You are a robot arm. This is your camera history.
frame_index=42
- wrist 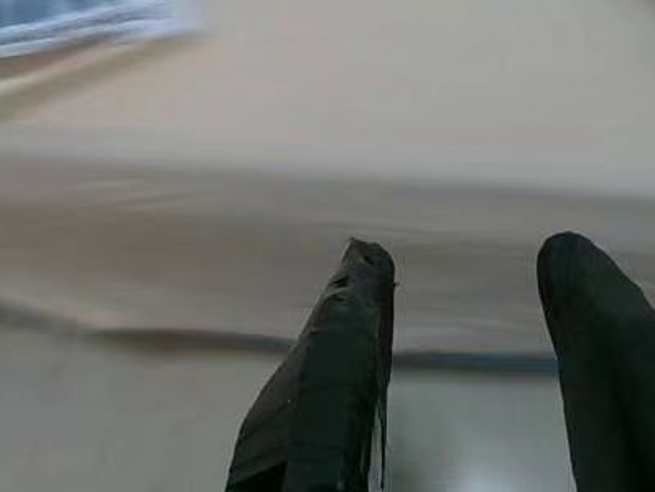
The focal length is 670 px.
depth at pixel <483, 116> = 36.4 cm.
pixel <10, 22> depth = 43.3 cm.
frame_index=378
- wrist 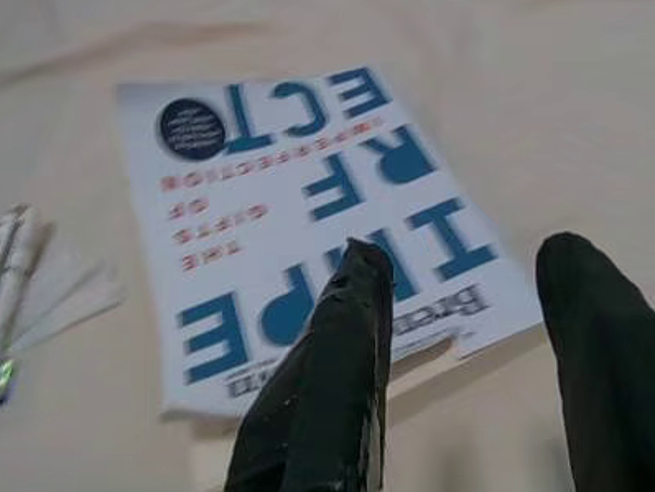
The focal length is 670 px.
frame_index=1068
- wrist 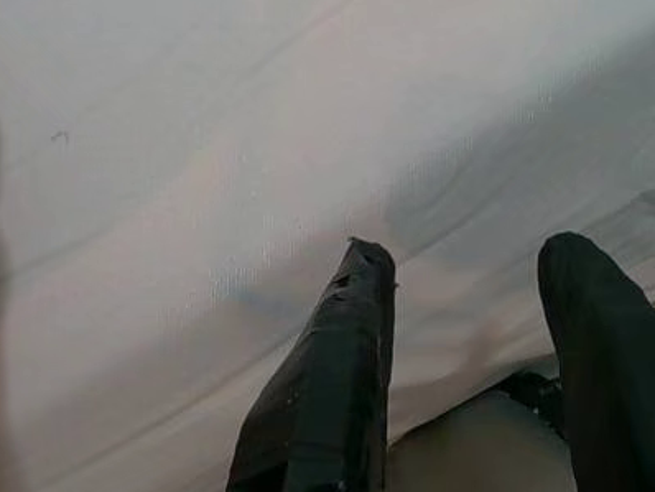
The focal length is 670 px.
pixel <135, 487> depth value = 18.1 cm.
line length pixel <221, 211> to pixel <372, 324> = 7.8 cm.
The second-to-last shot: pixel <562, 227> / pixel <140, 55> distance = 37.3 cm.
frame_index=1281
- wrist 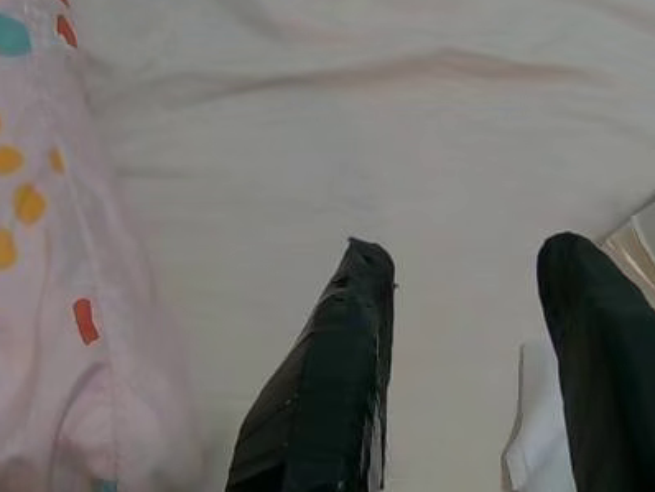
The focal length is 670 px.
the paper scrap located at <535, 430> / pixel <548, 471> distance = 2.1 cm.
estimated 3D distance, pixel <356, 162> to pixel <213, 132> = 9.7 cm.
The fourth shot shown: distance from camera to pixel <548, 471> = 31.3 cm.
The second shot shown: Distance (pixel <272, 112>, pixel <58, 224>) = 15.4 cm.
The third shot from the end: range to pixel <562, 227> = 27.6 cm.
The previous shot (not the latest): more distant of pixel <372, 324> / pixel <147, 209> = Pixel <147, 209>.
